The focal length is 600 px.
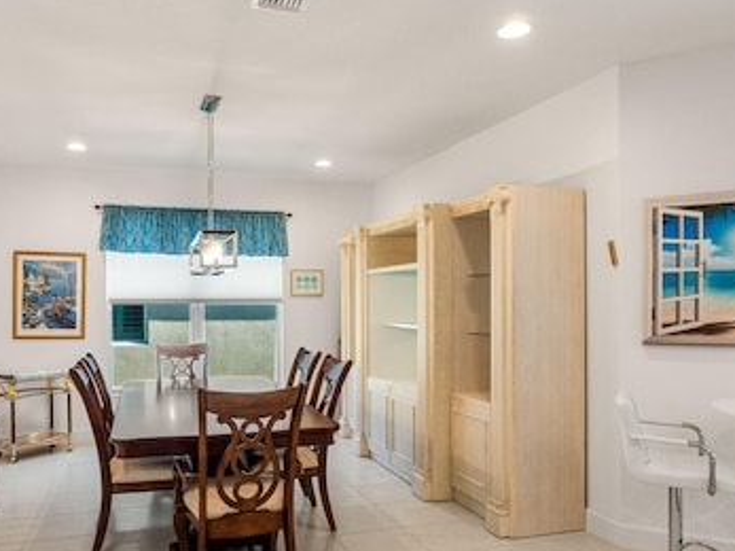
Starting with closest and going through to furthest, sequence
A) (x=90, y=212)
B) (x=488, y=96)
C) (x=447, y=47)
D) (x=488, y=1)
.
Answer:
1. (x=488, y=1)
2. (x=447, y=47)
3. (x=488, y=96)
4. (x=90, y=212)

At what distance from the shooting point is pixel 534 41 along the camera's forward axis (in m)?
3.14

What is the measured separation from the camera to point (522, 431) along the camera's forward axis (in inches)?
140

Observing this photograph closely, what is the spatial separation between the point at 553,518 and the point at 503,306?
129 cm

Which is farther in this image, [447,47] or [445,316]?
[445,316]

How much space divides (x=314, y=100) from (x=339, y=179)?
8.20 feet

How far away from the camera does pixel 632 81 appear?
3.45 meters

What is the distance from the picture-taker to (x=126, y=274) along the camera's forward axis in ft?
18.8

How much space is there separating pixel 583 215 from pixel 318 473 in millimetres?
2222

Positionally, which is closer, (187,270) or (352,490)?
(352,490)

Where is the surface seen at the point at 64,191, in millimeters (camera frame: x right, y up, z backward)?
(-2876, 783, -5510)

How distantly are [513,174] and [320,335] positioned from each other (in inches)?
115

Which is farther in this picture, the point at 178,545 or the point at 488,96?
the point at 488,96

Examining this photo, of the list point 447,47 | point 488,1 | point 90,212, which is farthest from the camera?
point 90,212

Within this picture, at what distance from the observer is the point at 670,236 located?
132 inches

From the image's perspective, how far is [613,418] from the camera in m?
3.51

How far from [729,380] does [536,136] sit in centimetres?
187

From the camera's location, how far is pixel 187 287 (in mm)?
5952

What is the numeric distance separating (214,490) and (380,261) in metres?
3.00

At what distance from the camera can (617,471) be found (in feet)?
11.4

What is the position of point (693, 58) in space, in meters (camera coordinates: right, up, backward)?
(1.69, 1.13, -3.33)

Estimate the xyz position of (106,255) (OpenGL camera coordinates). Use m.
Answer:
(-2.54, 0.19, -5.65)

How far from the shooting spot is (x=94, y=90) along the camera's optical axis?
360cm
